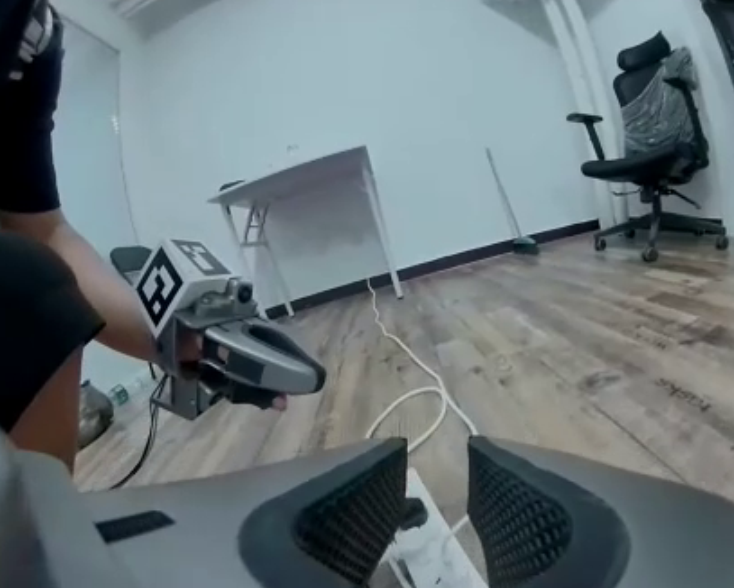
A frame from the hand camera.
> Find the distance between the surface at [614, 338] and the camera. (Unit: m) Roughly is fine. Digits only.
0.44
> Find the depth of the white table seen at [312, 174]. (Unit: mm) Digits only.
1417
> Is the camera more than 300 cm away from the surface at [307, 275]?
No.
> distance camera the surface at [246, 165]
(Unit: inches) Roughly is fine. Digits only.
72
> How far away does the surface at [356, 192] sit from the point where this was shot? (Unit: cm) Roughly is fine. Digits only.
180
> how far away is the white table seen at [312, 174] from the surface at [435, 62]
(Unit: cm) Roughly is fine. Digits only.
127
